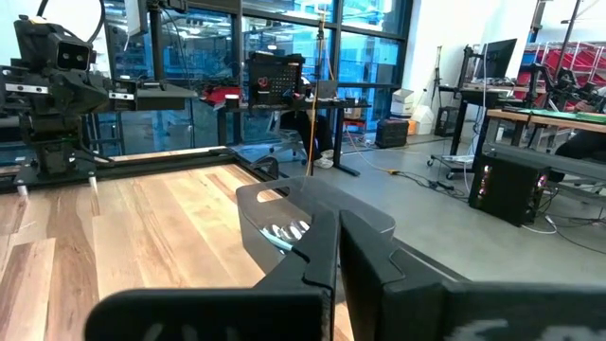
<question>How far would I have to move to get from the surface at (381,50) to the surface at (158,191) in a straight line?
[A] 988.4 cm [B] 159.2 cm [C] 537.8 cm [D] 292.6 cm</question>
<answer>C</answer>
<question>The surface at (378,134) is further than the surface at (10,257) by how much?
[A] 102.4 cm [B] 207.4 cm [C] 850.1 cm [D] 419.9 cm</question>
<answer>D</answer>
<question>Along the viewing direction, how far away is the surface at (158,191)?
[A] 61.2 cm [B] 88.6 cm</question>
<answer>A</answer>
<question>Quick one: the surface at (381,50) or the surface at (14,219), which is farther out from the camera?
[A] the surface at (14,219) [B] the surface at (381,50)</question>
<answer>B</answer>
